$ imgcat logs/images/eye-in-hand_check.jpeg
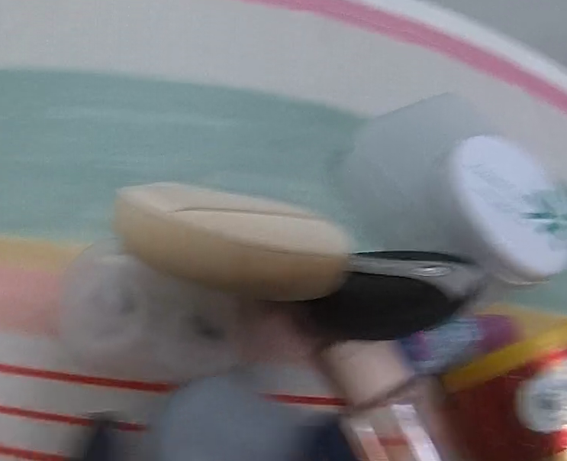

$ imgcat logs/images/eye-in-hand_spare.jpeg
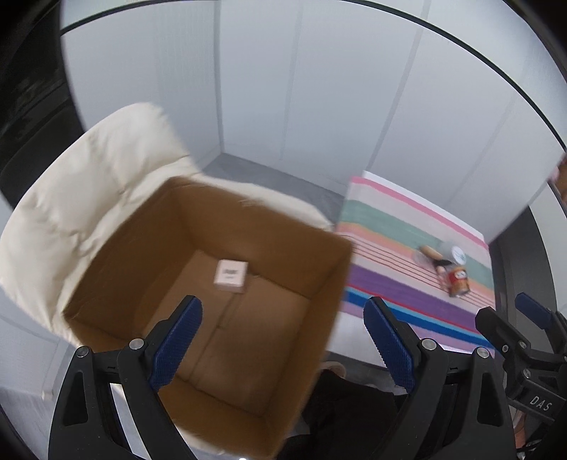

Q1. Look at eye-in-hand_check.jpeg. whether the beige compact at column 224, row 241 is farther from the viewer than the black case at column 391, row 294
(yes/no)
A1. no

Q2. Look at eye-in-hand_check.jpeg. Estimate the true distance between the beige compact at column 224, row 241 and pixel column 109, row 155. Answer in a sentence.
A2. A string stretched from the beige compact at column 224, row 241 to pixel column 109, row 155 would measure 0.075 metres.

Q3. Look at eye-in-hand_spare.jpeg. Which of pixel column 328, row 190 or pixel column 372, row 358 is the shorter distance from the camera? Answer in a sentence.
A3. Between pixel column 328, row 190 and pixel column 372, row 358, the lens is nearest to pixel column 372, row 358.

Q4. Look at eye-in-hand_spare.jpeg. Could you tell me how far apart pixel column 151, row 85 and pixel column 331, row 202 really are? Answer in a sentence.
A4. distance from pixel column 151, row 85 to pixel column 331, row 202 is roughly 1.024 metres

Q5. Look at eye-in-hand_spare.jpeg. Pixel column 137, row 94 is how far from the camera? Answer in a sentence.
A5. The camera sees pixel column 137, row 94 at a depth of 0.541 metres.

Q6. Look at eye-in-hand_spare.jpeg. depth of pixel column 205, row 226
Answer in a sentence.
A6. Looking through the camera, pixel column 205, row 226 is about 0.360 metres away.

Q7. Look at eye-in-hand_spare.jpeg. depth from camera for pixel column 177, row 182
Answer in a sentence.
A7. Pixel column 177, row 182 is at a depth of 0.295 metres.

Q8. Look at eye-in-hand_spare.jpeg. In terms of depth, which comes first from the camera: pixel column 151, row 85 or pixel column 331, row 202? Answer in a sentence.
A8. The nearer to the camera, of pixel column 151, row 85 and pixel column 331, row 202, is pixel column 151, row 85.

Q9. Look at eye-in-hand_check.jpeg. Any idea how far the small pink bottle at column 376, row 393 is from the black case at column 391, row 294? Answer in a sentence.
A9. The distance separating the small pink bottle at column 376, row 393 and the black case at column 391, row 294 is roughly 0.028 metres.

